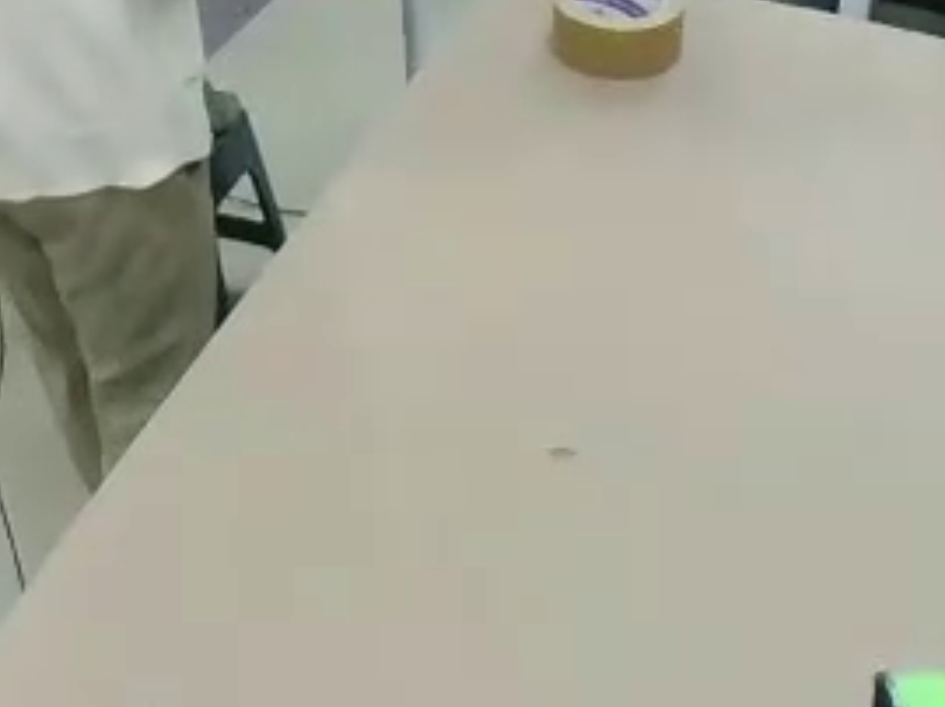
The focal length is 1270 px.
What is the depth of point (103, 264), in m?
1.237
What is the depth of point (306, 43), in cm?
274.4
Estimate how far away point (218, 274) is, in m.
1.352
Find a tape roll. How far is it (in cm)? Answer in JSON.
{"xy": [621, 29], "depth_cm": 98.8}
